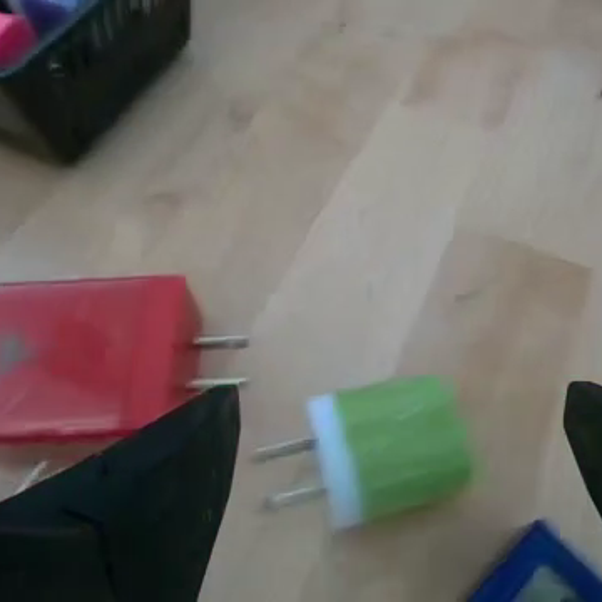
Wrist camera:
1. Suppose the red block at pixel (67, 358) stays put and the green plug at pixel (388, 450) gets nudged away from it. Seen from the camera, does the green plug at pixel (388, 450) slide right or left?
Right.
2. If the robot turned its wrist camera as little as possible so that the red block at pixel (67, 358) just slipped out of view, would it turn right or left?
Right.
